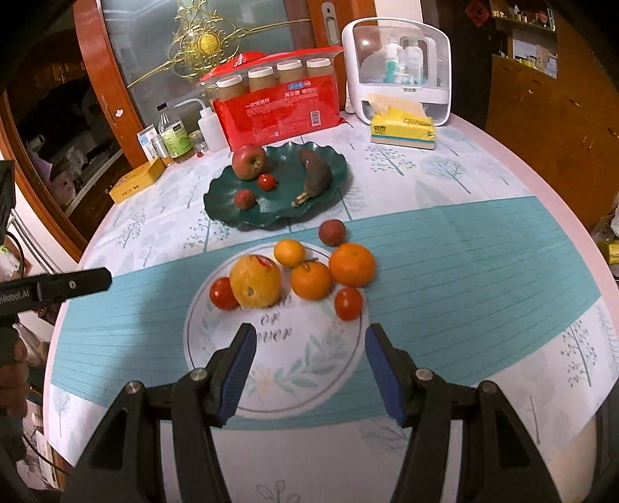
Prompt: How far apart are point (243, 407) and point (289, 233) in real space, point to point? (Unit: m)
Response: Roughly 0.22 m.

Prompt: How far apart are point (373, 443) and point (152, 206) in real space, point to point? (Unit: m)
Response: Roughly 0.60 m.

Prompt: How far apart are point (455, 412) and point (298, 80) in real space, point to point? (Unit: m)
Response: Roughly 0.57 m.

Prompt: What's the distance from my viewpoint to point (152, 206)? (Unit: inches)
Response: Estimated at 18 in.

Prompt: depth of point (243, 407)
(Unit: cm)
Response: Close to 18 cm.

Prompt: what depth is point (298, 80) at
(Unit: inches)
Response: I'd estimate 16 in.

